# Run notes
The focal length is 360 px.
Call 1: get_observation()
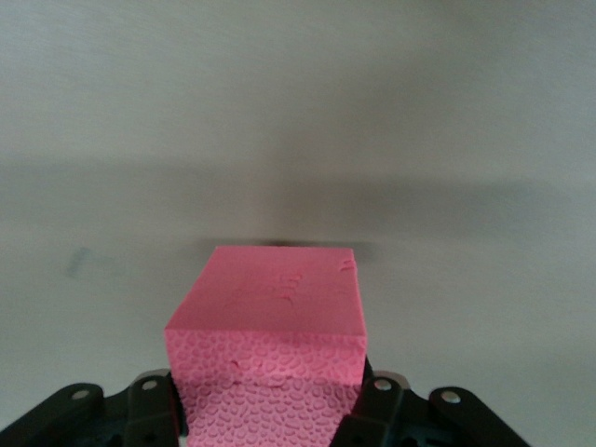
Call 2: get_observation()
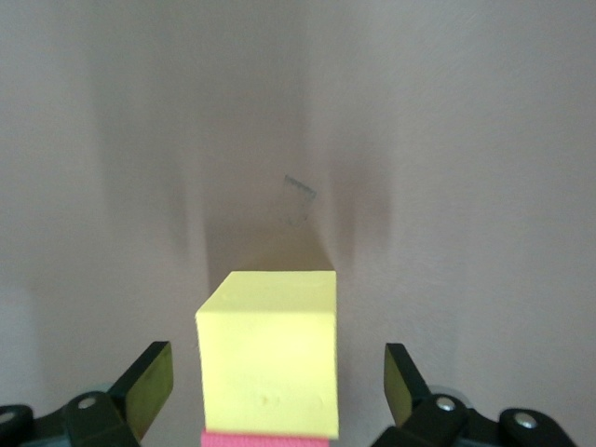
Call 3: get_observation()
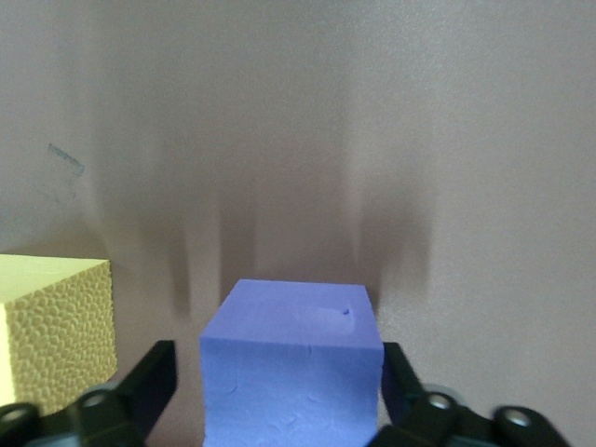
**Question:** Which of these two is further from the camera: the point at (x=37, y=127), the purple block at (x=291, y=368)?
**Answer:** The point at (x=37, y=127)

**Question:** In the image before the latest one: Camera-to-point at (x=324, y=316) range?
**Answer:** 149 mm

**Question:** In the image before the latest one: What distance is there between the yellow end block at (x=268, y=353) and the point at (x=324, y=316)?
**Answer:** 28 mm

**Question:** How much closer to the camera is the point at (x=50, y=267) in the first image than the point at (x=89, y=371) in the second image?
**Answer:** 48 mm

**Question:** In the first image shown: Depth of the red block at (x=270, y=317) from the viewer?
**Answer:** 112 mm

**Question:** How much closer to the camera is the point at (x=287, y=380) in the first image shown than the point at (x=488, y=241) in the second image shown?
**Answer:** 86 mm

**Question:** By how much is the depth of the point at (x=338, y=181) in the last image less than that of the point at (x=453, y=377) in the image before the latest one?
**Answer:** 51 mm

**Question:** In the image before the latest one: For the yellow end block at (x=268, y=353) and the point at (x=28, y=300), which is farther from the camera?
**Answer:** The point at (x=28, y=300)

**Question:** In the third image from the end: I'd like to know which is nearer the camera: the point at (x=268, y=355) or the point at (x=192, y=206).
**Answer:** The point at (x=268, y=355)

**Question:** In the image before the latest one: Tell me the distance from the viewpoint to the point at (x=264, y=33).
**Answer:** 187 mm

